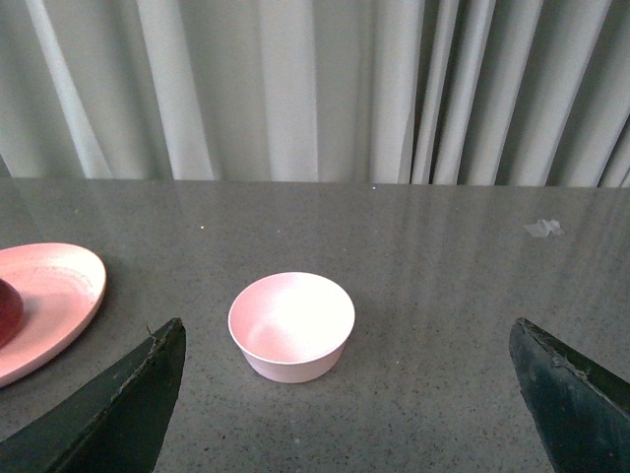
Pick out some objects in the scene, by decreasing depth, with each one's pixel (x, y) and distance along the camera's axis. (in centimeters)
pink plate: [60, 286], 47.1 cm
pink bowl: [290, 327], 42.1 cm
dark red fruit: [11, 302], 40.1 cm

